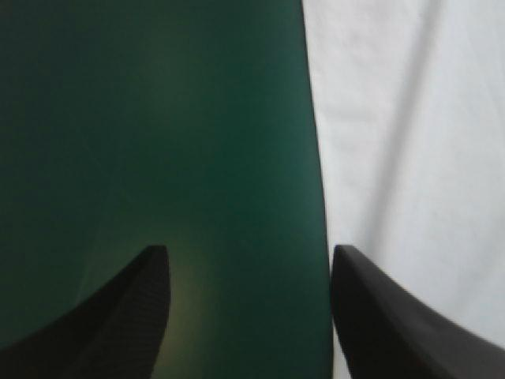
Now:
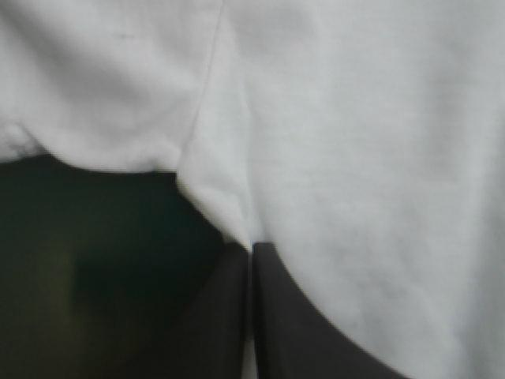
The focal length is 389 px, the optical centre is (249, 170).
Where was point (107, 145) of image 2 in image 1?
out of view
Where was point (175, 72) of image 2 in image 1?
out of view
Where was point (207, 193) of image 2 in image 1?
out of view
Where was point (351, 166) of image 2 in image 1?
out of view
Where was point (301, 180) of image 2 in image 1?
out of view
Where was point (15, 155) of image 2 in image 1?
out of view
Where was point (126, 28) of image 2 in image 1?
out of view
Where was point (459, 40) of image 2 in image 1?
out of view
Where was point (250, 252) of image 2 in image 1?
on the gripper
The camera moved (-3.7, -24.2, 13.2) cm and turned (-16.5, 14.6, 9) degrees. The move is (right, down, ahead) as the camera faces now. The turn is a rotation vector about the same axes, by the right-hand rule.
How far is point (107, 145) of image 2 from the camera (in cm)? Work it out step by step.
Match in image 1: out of view, so can't triangulate
Depth by eye ≈ 11.4 cm
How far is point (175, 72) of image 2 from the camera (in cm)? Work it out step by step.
Match in image 1: out of view, so can't triangulate
Depth by eye ≈ 11.4 cm
